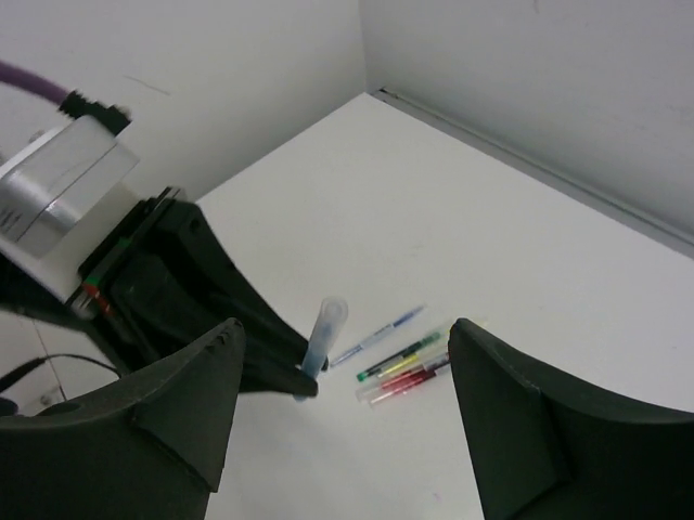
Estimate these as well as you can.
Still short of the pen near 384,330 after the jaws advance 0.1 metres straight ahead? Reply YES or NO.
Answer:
YES
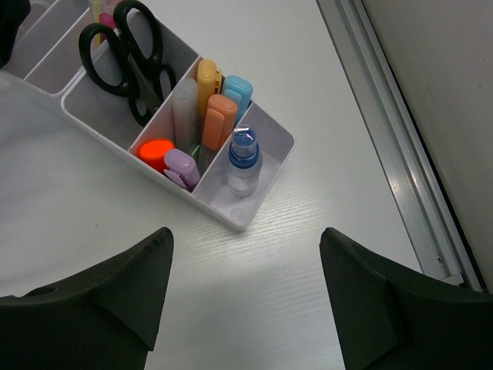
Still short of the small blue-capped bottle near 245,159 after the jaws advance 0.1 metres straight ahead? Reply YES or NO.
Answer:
NO
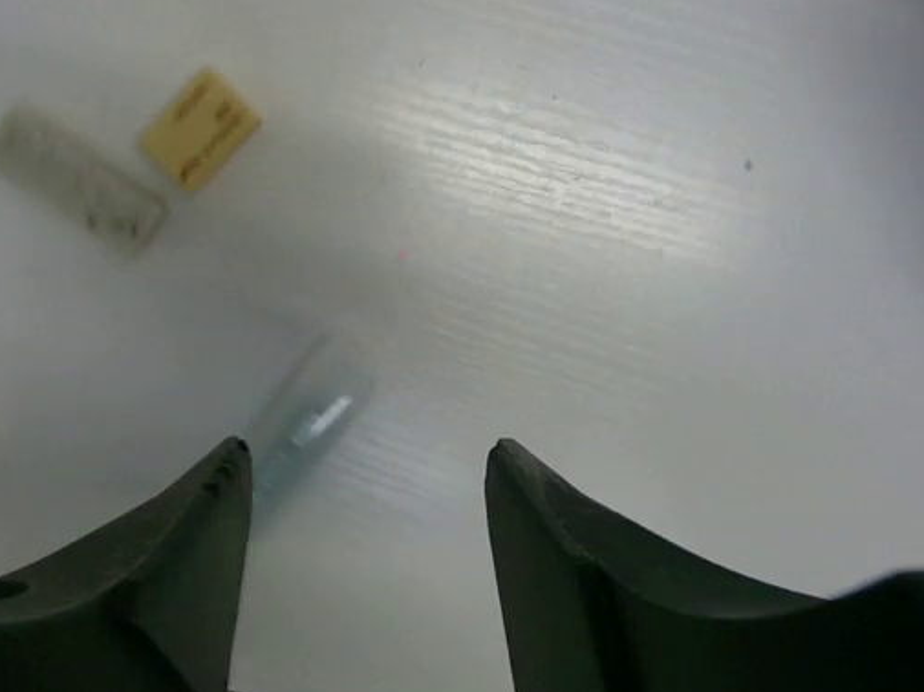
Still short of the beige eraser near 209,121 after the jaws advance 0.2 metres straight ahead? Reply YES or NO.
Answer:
NO
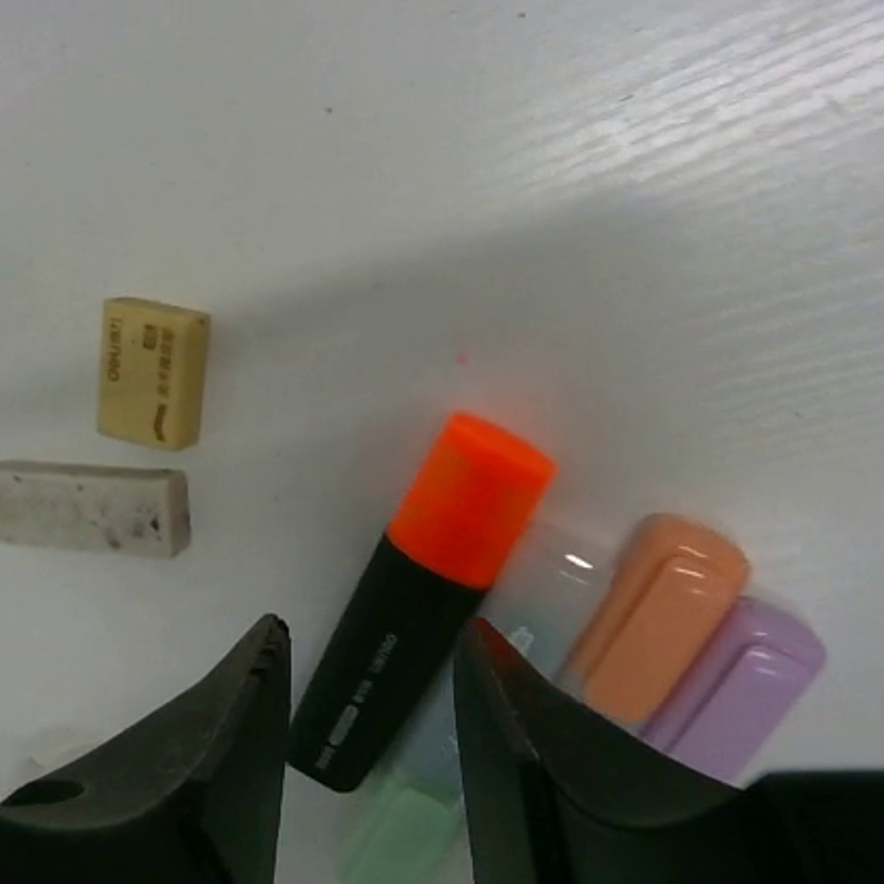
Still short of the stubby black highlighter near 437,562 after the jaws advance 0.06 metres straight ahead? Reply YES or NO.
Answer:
NO
